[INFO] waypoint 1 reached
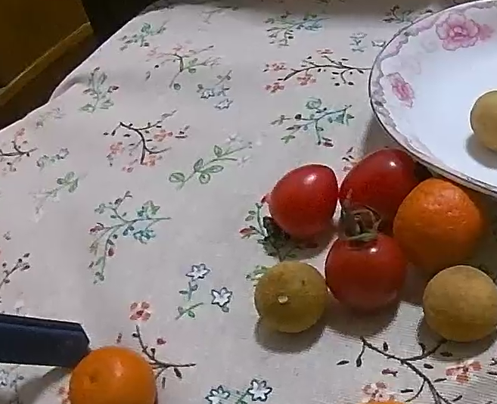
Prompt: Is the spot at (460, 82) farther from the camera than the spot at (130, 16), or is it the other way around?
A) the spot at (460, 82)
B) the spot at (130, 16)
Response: B) the spot at (130, 16)

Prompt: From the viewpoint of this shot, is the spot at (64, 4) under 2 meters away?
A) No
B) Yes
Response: B) Yes

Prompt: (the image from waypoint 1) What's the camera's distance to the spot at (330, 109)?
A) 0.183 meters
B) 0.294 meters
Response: B) 0.294 meters

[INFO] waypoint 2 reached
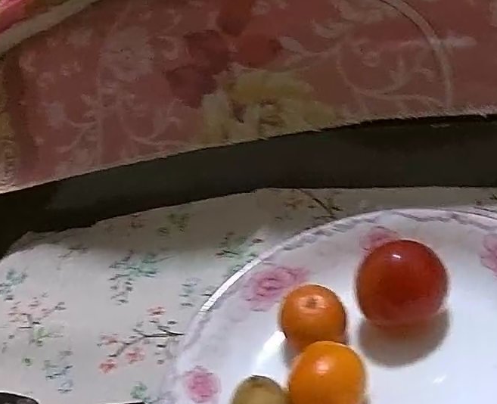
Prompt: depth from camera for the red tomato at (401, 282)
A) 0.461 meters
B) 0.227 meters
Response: B) 0.227 meters

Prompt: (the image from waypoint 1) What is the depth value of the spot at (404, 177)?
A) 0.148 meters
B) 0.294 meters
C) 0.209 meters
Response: C) 0.209 meters

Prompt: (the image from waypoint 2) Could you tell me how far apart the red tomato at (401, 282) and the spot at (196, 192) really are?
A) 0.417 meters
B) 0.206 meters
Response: B) 0.206 meters

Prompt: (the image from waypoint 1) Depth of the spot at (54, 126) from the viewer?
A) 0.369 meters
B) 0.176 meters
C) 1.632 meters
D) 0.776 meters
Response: A) 0.369 meters

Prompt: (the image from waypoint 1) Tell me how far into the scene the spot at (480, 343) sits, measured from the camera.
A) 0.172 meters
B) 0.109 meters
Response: A) 0.172 meters

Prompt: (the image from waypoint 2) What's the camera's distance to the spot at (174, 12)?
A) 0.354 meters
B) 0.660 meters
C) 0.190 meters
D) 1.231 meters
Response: A) 0.354 meters

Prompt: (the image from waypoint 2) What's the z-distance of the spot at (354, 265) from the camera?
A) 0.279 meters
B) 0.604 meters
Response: A) 0.279 meters

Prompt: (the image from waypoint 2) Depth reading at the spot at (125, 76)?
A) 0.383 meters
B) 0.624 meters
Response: A) 0.383 meters

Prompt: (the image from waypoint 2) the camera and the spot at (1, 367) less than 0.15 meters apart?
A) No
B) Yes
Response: A) No

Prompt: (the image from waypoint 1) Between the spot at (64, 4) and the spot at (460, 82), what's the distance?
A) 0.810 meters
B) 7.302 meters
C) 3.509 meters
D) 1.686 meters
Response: A) 0.810 meters

